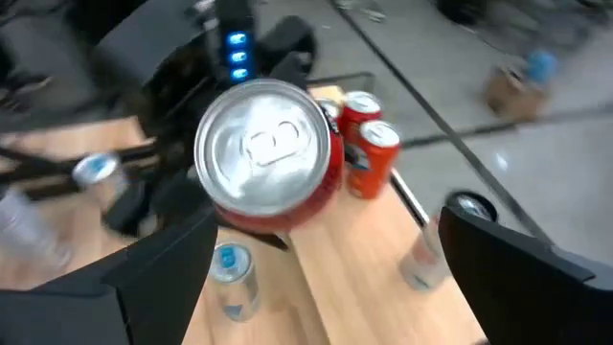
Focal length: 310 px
The estimated depth of the standing red cans at 365,144 from the camera is 0.434 m.
The left/right displacement of the standing red cans at 365,144 relative to the tool tip is 0.073 m to the right.
